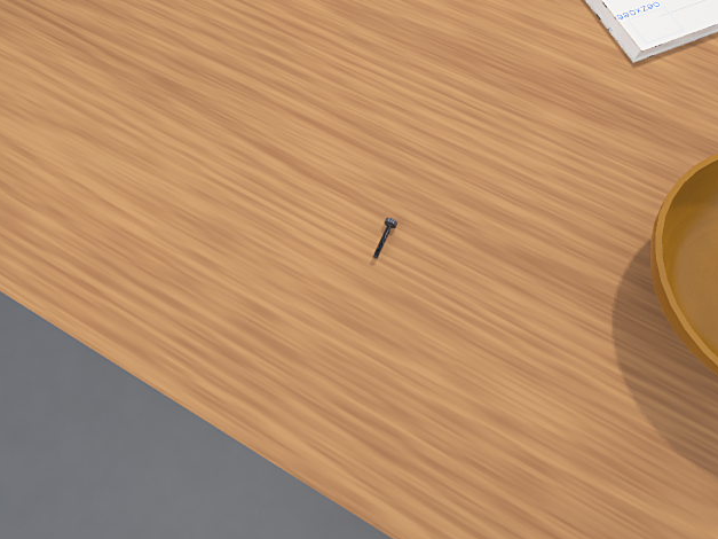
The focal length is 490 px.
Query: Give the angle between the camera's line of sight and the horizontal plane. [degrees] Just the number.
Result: 69
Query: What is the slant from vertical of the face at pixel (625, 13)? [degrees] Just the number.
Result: 90
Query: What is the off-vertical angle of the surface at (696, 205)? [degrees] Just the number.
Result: 46
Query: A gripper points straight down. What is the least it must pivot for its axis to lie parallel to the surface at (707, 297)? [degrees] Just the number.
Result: 90
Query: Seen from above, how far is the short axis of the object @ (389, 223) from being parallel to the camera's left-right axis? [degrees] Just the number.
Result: 23
